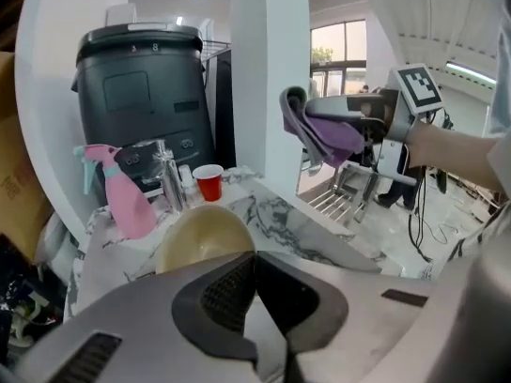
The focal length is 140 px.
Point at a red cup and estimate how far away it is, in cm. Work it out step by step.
Location: (209, 176)
Opposite edges: (197, 183), (221, 183)
Apparent size = 221 − 197 = 24 px
Actual size ≈ 5.5 cm
Distance = focal length × actual size ÷ apparent size = 140 × 5.5 ÷ 24 = 32.1 cm
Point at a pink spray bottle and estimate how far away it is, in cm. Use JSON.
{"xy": [133, 213], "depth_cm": 22.1}
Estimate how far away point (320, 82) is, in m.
4.098
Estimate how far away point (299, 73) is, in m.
0.412
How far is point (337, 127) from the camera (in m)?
0.165
